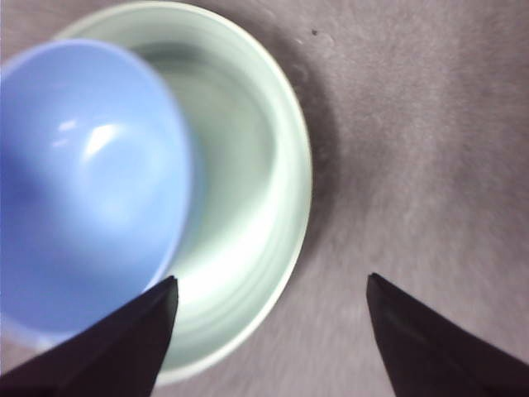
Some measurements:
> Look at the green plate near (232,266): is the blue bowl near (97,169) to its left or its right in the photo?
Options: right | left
left
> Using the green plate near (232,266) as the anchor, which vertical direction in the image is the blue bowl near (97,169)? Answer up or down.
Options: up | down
up
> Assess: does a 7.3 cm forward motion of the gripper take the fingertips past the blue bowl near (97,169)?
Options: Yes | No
No
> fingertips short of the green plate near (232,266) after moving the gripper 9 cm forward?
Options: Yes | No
No
